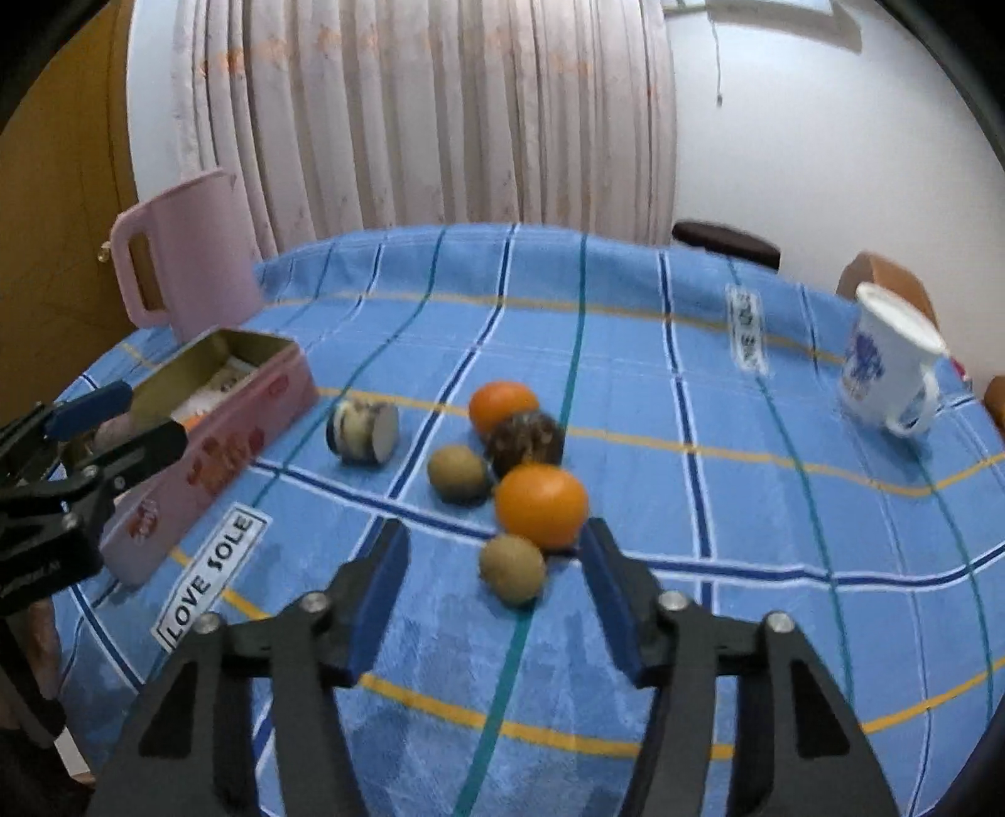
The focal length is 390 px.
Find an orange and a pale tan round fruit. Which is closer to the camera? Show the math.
Orange: at (497, 401), depth: about 20.2 cm
Pale tan round fruit: at (510, 563), depth: about 13.8 cm
Compare the depths: 13.8 < 20.2
Closer: pale tan round fruit
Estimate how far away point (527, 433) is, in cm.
17.4
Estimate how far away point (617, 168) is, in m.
1.59
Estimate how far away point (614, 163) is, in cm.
157.1
